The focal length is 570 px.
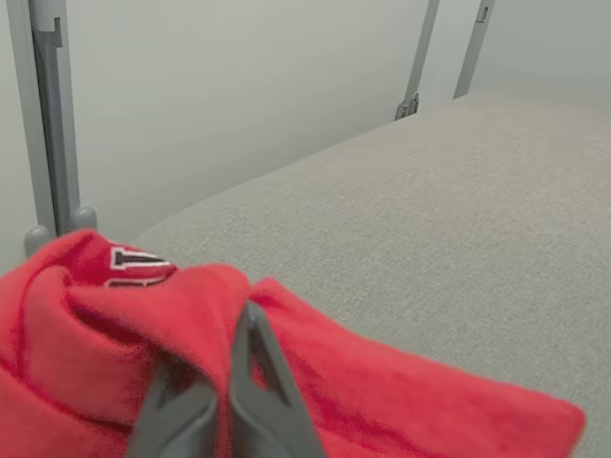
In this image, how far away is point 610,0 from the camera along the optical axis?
4.216 feet

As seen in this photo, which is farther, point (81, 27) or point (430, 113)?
point (430, 113)

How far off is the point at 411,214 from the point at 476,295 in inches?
5.45

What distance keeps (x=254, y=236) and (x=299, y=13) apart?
64.7 cm

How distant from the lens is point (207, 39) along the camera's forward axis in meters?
0.890

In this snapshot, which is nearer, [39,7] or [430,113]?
[39,7]

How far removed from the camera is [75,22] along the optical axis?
68.4 centimetres

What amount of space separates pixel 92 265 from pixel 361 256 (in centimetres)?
43.6

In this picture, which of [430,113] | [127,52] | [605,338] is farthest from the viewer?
[430,113]

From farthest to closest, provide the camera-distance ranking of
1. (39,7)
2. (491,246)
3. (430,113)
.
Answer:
(430,113) → (39,7) → (491,246)

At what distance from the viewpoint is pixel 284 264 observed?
0.516m

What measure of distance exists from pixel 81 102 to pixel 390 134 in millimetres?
450

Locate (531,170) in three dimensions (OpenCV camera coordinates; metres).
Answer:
(0.282, -0.071, 0.753)

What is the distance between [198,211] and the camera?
61.9 cm

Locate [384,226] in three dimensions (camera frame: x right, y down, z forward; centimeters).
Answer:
(7.9, -0.2, 58.1)

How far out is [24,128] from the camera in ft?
2.211

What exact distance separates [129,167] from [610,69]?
1.074 m

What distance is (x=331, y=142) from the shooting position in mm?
1374

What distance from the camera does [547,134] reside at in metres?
0.896

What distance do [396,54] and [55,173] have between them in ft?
3.216

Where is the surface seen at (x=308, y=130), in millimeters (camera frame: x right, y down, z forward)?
(6, -213, 1264)

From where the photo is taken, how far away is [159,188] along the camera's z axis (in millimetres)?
923
